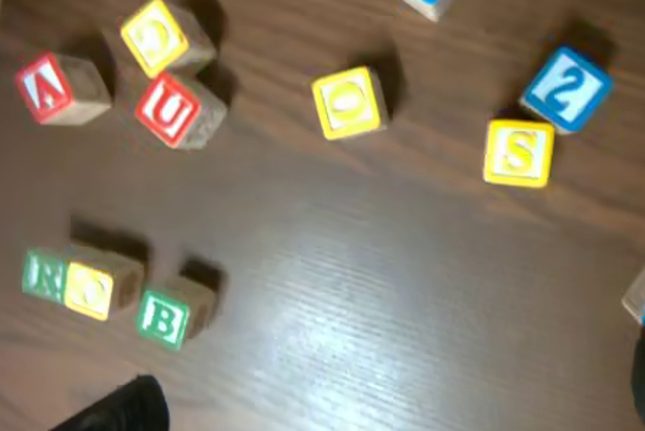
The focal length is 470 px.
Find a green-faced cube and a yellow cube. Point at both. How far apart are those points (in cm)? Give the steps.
Green-faced cube: pixel (45, 264), depth ≈ 28.0 cm
Yellow cube: pixel (519, 140), depth ≈ 22.4 cm
Offset across the image ≈ 27.7 cm
Depth offset = 28.0 − 22.4 = 5.6 cm
Total distance = √(offset across the image² + depth offset²) = √(27.7² + 5.6²) = 28.3 cm
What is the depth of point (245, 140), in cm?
27.5
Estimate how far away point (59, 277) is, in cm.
28.0
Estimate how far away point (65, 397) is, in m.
0.333
